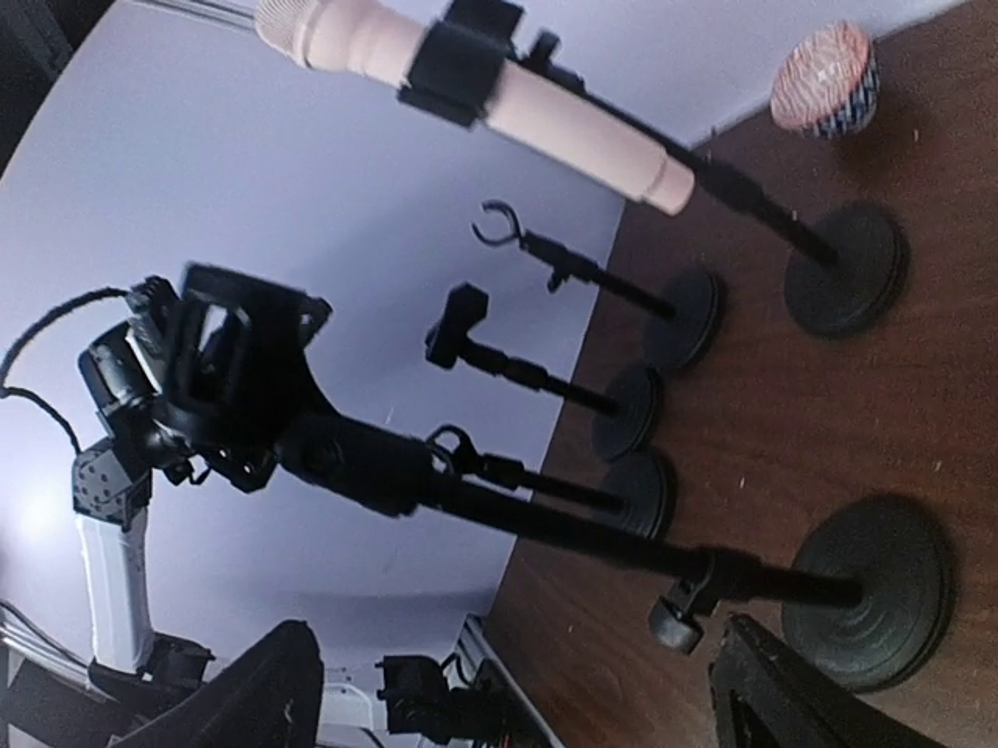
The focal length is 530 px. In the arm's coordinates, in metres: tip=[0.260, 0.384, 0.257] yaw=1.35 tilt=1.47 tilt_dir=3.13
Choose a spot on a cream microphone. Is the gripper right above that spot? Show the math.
Cream microphone: pixel (362, 38)
Where the gripper would land: (977, 658)
Gap right in the image ≈ 0.061 m (measured in the arm's xy plane; from this camera angle, the point appears left of the landing spot)
Gap up in the image ≈ 0.207 m
Image right, in the arm's axes = (cos(yaw), sin(yaw)) = (cos(1.35), sin(1.35)) = (0.219, 0.976)
Image up, in the arm's axes = (-sin(yaw), cos(yaw)) = (-0.976, 0.219)
Move = gap right · image right + gap up · image up = 0.061 · (0.219, 0.976) + 0.207 · (-0.976, 0.219) = (-0.189, 0.105) m
Target = tip + move = (0.260, 0.384) + (-0.189, 0.105) = (0.071, 0.489) m
Distance to move = √((-0.189)² + 0.105²) = 0.216 m
Lined up (within 0.02 m)? 0.216 ≥ 0.02, so no
